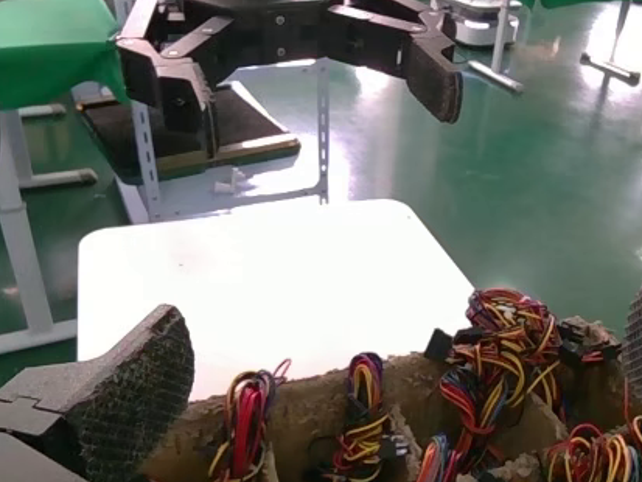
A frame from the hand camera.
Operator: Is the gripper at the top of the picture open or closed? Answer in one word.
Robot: Open
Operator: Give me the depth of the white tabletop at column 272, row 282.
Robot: ~1.034 m
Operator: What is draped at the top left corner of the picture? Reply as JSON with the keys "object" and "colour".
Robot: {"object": "cloth or cover", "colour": "green"}
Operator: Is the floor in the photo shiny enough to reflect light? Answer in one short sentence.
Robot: Yes, the floor shows bright reflections.
